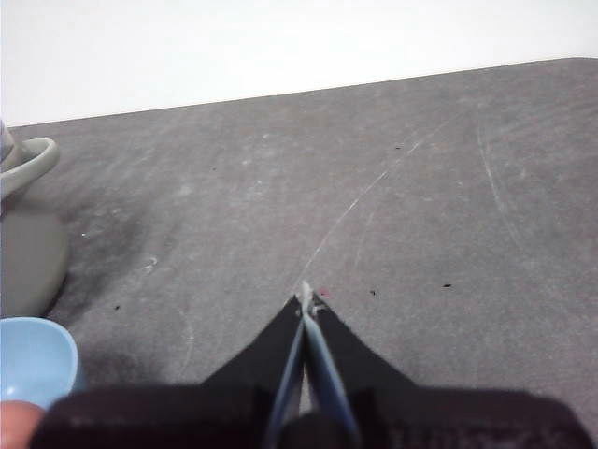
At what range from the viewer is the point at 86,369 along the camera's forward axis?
280 mm

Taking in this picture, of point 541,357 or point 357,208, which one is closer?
point 541,357

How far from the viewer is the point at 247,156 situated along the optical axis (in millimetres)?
540

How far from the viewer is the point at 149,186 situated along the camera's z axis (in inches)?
19.72

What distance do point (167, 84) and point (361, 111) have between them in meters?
0.35

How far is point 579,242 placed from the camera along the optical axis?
322 millimetres

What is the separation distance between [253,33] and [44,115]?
1.381 ft

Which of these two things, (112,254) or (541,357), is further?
(112,254)

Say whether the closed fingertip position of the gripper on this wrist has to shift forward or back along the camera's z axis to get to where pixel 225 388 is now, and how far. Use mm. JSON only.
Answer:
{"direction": "back", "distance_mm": 76}

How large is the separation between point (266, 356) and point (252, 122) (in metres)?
0.59

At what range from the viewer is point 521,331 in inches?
10.29

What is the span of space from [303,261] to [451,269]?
115 millimetres

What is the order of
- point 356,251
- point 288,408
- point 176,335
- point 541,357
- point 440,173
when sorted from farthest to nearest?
point 440,173, point 356,251, point 176,335, point 541,357, point 288,408

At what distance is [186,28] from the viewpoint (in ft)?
2.26

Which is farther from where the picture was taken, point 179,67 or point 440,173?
point 179,67

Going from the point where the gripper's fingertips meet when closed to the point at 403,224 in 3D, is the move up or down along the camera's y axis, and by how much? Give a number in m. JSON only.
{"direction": "up", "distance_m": 0.024}

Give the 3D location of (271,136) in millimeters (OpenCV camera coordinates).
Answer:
(-49, -122, 589)

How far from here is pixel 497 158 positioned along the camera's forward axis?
17.70 inches

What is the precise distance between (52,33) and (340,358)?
2.673 ft

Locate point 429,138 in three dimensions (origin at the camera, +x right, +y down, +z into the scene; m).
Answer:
(0.149, -0.103, 0.514)

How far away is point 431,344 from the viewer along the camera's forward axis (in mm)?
261

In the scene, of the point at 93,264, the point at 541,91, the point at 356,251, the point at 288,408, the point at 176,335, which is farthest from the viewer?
the point at 541,91

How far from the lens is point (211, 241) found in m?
0.39

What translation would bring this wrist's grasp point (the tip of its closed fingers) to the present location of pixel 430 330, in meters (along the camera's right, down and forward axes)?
(0.079, 0.043, 0.137)

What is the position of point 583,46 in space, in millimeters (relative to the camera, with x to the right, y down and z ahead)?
(452, -289, 687)

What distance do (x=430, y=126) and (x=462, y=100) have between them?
0.11 m

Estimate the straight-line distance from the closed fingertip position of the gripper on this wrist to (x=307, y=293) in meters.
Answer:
0.004
